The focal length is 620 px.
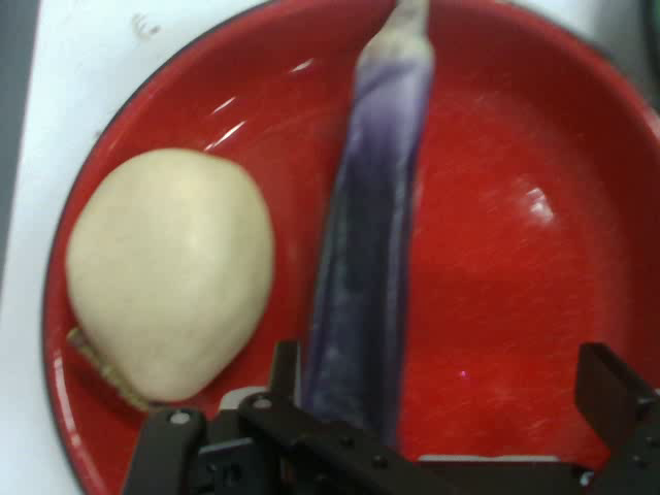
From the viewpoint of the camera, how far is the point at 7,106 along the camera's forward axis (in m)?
0.299

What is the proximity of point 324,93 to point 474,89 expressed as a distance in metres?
0.062

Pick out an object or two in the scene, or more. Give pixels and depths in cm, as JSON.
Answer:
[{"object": "red plate", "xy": [496, 258], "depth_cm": 24.8}]

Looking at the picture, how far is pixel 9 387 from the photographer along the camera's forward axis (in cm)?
27.3

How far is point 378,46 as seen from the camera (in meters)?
0.229

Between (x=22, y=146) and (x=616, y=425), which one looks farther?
(x=22, y=146)

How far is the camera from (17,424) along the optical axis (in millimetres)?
269

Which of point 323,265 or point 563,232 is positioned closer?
point 323,265

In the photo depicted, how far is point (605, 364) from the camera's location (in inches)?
6.01

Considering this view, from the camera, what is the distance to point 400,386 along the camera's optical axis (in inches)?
8.54

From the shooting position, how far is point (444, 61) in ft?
0.815

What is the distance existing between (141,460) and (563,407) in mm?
175

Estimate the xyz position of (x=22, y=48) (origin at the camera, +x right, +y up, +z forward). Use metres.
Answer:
(-0.149, 0.096, 0.304)

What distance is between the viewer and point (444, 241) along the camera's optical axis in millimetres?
251

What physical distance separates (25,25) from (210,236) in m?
0.179

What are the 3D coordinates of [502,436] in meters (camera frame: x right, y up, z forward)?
(0.064, -0.071, 0.235)

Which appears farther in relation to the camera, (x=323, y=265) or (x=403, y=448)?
(x=403, y=448)

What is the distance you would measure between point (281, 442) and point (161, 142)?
168 mm
